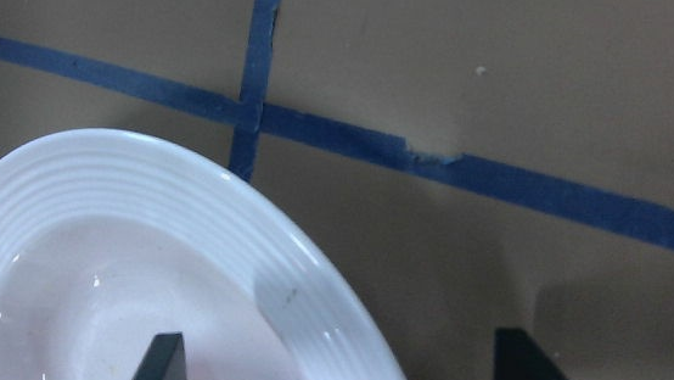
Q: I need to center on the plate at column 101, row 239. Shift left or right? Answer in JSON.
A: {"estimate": "left"}
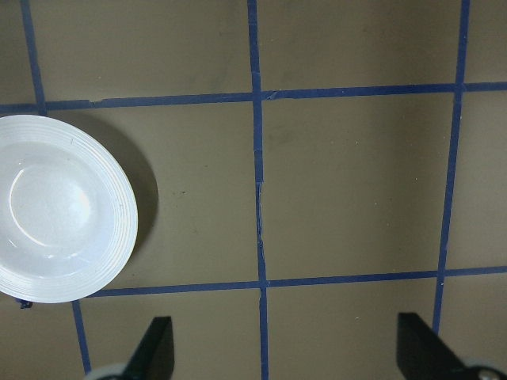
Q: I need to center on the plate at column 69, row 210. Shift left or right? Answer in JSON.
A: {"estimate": "left"}
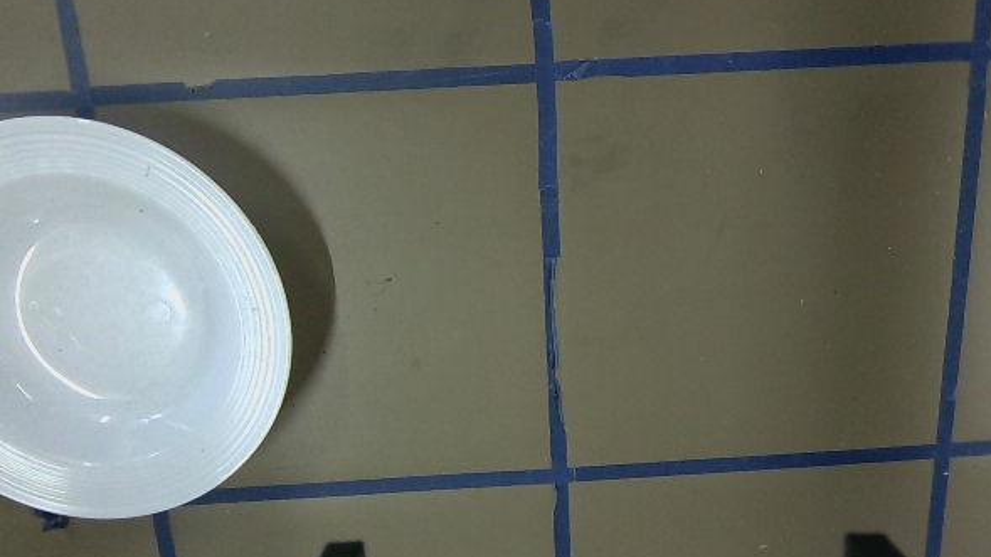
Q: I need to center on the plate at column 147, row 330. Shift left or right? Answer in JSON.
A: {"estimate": "left"}
